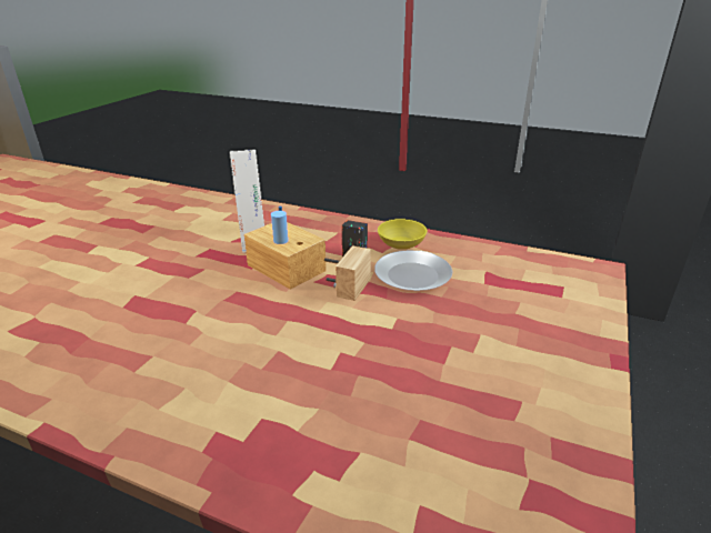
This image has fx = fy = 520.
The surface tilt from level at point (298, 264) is 90°.
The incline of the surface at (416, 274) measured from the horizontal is 0°.
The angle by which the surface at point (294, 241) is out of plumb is 88°.
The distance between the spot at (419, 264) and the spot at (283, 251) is 27.0 centimeters.
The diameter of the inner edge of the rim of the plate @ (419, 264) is 14.4 centimeters.
